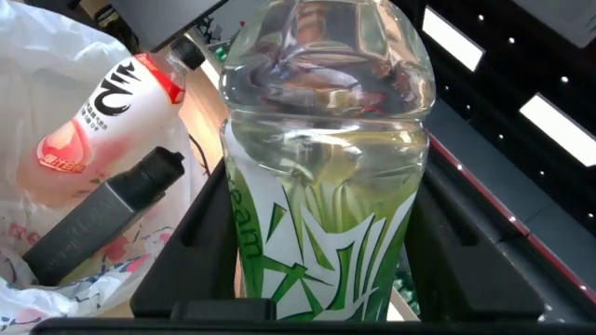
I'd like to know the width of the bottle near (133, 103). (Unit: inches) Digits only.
2.0
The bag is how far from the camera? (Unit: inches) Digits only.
9.8
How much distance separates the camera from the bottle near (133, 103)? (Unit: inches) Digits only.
9.1
